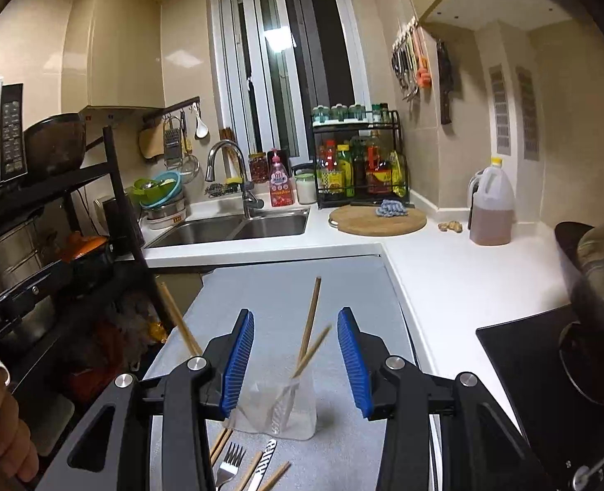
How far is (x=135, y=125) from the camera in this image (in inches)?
44.20

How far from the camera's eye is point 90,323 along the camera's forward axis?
537 mm

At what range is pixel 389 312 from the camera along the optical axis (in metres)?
0.489

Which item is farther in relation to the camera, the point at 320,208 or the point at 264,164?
the point at 264,164

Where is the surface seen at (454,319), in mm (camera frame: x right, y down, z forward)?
(271, 127, 375)

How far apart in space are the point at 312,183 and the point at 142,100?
98.5 cm

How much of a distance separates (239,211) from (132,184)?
0.661 meters

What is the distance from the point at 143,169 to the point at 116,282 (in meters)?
0.891

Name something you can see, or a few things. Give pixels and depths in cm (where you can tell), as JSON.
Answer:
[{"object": "grey mat", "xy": [336, 306]}, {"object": "fork", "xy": [228, 463], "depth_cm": 23.5}]

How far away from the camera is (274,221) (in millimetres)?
1118

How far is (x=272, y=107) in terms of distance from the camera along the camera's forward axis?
47.87 inches

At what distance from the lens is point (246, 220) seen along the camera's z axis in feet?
3.835

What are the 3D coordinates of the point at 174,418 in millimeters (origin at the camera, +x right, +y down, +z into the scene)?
(-34, 47, 50)

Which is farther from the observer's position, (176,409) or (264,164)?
(264,164)

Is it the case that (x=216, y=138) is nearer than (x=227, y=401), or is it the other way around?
(x=227, y=401)

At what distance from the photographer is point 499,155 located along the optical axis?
1.989 feet

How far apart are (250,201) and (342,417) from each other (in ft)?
3.279

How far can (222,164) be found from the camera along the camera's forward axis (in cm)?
124.1
